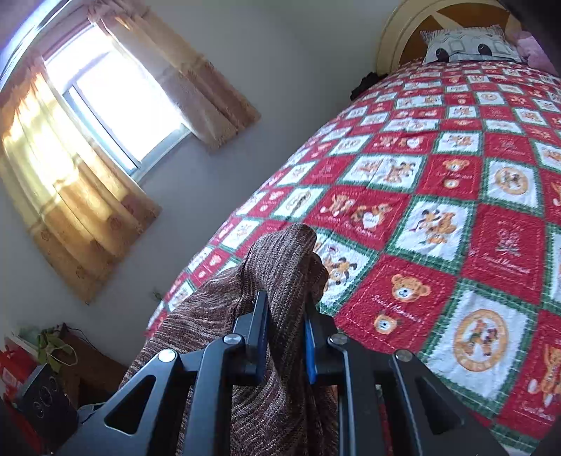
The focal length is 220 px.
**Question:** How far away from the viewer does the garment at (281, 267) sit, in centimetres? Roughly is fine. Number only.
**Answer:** 12

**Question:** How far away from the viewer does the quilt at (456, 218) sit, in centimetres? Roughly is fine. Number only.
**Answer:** 18

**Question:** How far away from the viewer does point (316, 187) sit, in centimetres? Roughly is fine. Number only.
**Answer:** 39

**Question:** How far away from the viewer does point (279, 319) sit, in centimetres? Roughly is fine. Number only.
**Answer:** 10

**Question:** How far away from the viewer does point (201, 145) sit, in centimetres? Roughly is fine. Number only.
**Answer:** 113

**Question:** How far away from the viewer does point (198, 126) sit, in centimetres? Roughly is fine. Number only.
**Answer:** 102

